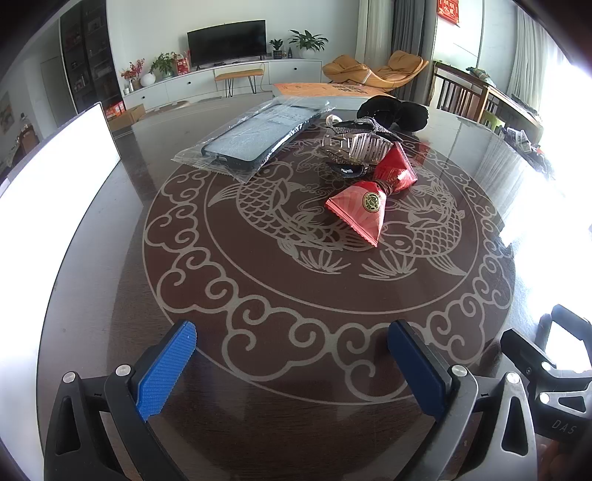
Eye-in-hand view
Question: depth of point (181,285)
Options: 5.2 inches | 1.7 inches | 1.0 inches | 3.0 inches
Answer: 5.2 inches

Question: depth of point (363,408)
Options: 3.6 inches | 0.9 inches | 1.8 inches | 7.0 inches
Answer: 3.6 inches

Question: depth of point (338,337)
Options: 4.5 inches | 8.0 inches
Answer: 4.5 inches

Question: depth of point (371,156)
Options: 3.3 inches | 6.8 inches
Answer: 6.8 inches

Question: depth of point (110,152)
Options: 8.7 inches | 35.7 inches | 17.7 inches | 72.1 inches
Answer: 8.7 inches

